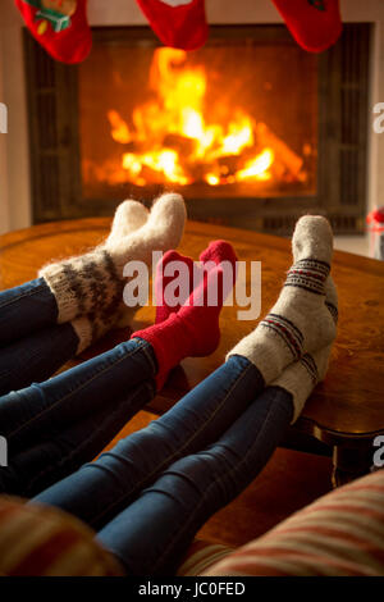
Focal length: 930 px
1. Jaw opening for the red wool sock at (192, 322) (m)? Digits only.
0.09
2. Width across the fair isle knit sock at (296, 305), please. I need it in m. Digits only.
0.10
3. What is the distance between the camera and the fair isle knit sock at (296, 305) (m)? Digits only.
1.53
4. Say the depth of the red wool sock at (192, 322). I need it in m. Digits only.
1.55
